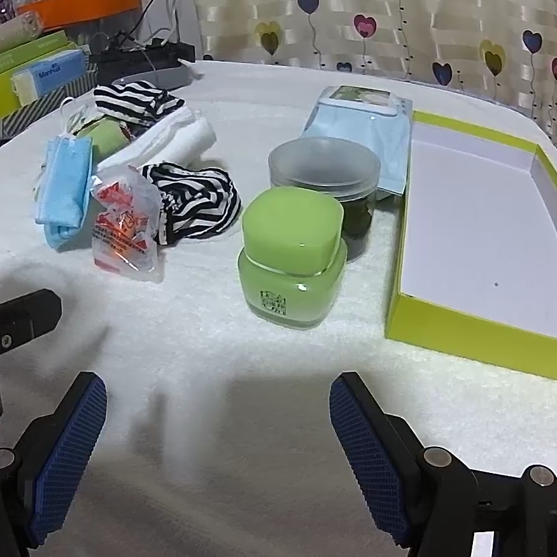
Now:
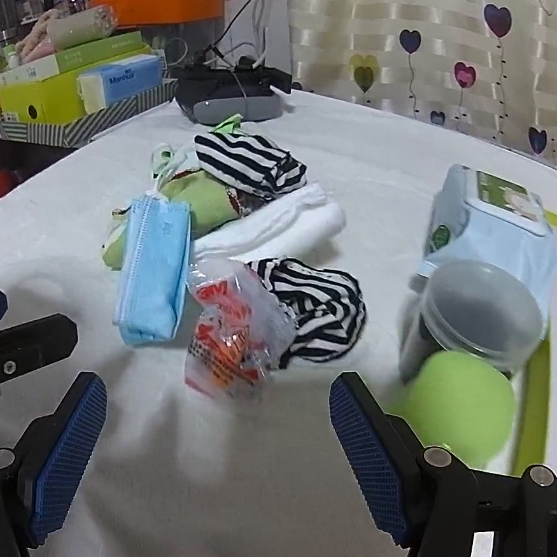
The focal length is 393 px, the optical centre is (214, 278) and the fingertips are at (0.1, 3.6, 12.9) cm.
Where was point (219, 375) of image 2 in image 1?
[116, 249]
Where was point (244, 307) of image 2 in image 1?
[131, 196]
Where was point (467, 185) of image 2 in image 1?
[325, 93]
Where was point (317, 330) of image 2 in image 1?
[194, 210]
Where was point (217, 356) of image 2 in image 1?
[112, 232]
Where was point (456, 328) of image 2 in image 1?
[298, 177]
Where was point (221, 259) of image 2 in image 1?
[114, 169]
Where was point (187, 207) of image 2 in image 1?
[89, 140]
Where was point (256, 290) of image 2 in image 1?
[137, 181]
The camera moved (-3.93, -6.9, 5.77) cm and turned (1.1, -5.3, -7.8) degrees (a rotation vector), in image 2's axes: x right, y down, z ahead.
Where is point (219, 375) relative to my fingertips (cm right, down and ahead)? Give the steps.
In image 1: (116, 249)
Lens distortion: small
Without the rotation = (116, 249) rotated by (-1.1, 5.3, 7.8) degrees = (158, 247)
Disparity in y = 247 - 375 = -128 px
Pixels from centre = 247 - 278 = -31 px
Depth = (focal length × move down - pixels from centre × move ahead) / disparity = (393 × (-6.9) - (-31) × 5.77) / (-128) = (-2711.7 - (-178.87)) / (-128) = -2532.83 / (-128) = 19.8 cm
Right of the camera = (x - centre x) × depth / focal length = (219 - 214) × 19.8 / 393 = 0.3 cm
Down from the camera = (y - centre y) × depth / focal length = (375 - 278) × 19.8 / 393 = 4.9 cm
Offset = (right, down, depth) - fingertips = (0.3, 4.9, 19.8) - (0.1, 3.6, 12.9) = (0.2, 1.3, 6.9) cm
Between the fingers? no
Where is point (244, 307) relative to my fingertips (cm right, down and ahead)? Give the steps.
In image 1: (131, 196)
Lens distortion: small
Without the rotation = (131, 196) rotated by (-1.1, 5.3, 7.8) degrees = (180, 197)
Disparity in y = 197 - 307 = -110 px
Pixels from centre = 197 - 278 = -81 px
Depth = (focal length × move down - pixels from centre × move ahead) / disparity = (393 × (-6.9) - (-81) × 5.77) / (-110) = (-2711.7 - (-467.37)) / (-110) = -2244.33 / (-110) = 20.4 cm
Right of the camera = (x - centre x) × depth / focal length = (244 - 214) × 20.4 / 393 = 1.6 cm
Down from the camera = (y - centre y) × depth / focal length = (307 - 278) × 20.4 / 393 = 1.5 cm
Offset = (right, down, depth) - fingertips = (1.6, 1.5, 20.4) - (0.1, 3.6, 12.9) = (1.5, -2.1, 7.5) cm
Between the fingers? no
